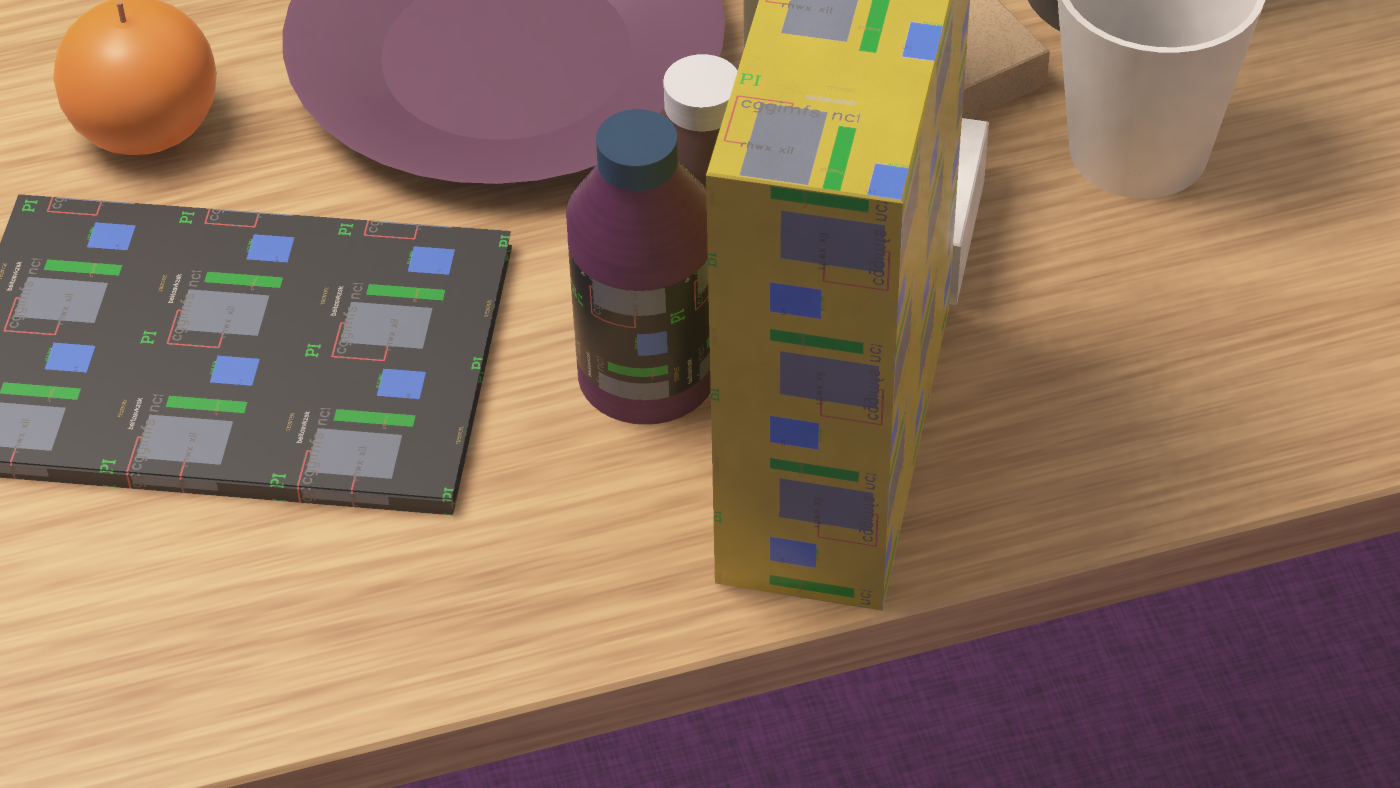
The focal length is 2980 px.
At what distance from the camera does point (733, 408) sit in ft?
3.439

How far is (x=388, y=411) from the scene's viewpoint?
46.28 inches

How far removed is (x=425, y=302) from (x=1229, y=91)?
1.115 feet

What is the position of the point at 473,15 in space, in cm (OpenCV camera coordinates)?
(-10.1, -16.9, 133.4)

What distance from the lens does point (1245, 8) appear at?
1220 millimetres

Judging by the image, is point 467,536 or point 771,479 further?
point 467,536

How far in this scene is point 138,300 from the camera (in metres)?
1.217

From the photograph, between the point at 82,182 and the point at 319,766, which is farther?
the point at 82,182

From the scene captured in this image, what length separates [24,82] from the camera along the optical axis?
51.81 inches

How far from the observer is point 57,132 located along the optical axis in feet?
4.248

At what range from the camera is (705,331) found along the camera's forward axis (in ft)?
3.803

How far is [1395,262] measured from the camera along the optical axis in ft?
4.040

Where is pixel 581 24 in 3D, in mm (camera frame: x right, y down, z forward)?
(-53, -165, 1328)

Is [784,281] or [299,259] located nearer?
[784,281]

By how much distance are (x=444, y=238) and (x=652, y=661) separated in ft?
0.745

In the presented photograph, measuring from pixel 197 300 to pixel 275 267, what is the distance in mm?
35

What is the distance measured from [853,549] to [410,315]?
226 mm
